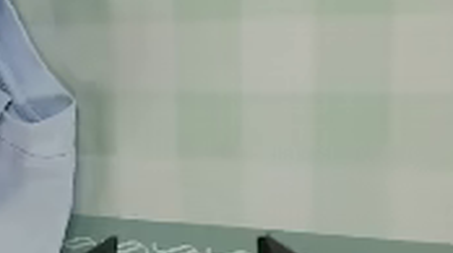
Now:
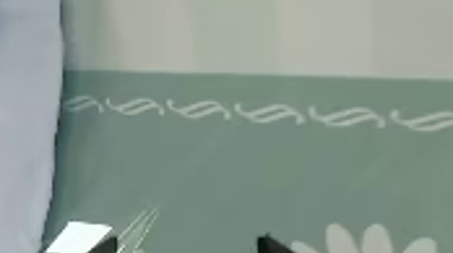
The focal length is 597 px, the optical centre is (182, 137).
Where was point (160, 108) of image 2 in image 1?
[146, 249]
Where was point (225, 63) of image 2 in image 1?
[200, 217]
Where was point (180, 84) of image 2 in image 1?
[164, 231]
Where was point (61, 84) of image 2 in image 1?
[66, 226]
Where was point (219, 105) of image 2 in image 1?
[194, 249]
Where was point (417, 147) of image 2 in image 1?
out of view
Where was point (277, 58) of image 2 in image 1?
[240, 215]
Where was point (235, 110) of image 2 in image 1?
out of view
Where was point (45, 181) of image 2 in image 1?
out of view
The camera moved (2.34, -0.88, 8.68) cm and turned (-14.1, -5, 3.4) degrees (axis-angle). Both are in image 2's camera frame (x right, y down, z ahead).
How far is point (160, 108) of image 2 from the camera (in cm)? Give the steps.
In image 1: (146, 249)
Lens distortion: small
With the camera's turn undone = (146, 249) rotated by (14.1, 5, -3.4) degrees = (201, 101)
Disparity in x = 201 − 160 = 41 px
Pixels from centre = 201 − 182 = 19 px
Depth = (focal length × move right − pixels from centre × move ahead) ÷ disparity = (597 × 2.34 − 19 × 8.68) ÷ 41 = (1396.98 − 164.92) ÷ 41 = 1232.06 ÷ 41 = 30.1 cm
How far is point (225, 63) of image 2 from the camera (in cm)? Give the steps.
In image 1: (200, 217)
Lens distortion: small
With the camera's turn undone = (200, 217) rotated by (14.1, 5, -3.4) degrees = (253, 67)
Disparity in x = 253 − 225 = 28 px
Pixels from centre = 253 − 182 = 71 px
Depth = (focal length × move right − pixels from centre × move ahead) ÷ disparity = (597 × 2.34 − 71 × 8.68) ÷ 28 = (1396.98 − 616.28) ÷ 28 = 780.7 ÷ 28 = 27.9 cm
